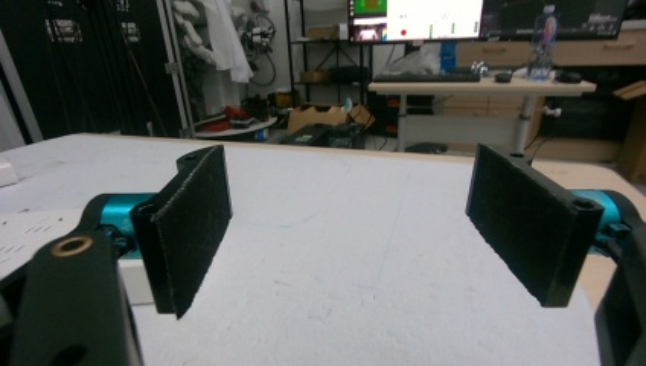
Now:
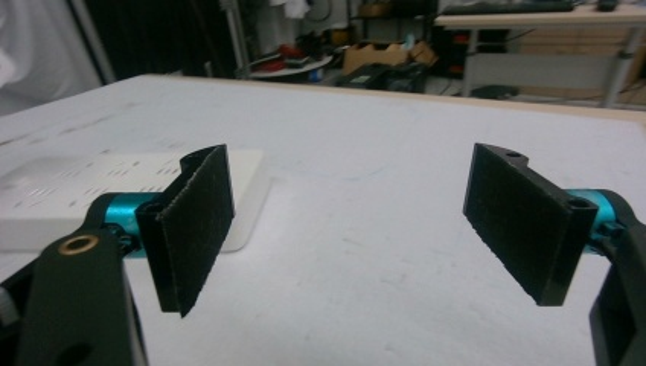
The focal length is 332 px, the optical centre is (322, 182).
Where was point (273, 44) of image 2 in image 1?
[219, 106]
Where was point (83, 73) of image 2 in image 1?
[6, 133]
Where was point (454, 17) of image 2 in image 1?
[384, 84]
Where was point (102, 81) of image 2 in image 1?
[28, 141]
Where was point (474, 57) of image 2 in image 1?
[405, 118]
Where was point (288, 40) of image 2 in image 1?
[234, 102]
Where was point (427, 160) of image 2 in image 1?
[354, 206]
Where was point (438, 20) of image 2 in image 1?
[370, 86]
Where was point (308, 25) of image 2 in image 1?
[253, 88]
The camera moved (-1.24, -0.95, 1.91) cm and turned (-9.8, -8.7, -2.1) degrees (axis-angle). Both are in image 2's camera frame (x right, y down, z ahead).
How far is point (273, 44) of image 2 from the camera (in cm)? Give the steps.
In image 1: (219, 106)
Lens distortion: small
Corrected for the turn = (219, 106) rotated by (9.8, 8.7, 2.1) degrees = (272, 44)
Parallax in x = 272 - 273 = -1 px, too small to triangulate
Depth by eye ≈ 311.4 cm
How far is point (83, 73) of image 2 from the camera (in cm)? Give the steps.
In image 1: (6, 133)
Lens distortion: small
Corrected for the turn = (6, 133) rotated by (9.8, 8.7, 2.1) degrees = (83, 73)
Parallax in x = 83 - 83 = 0 px, too small to triangulate
Depth by eye ≈ 155.6 cm
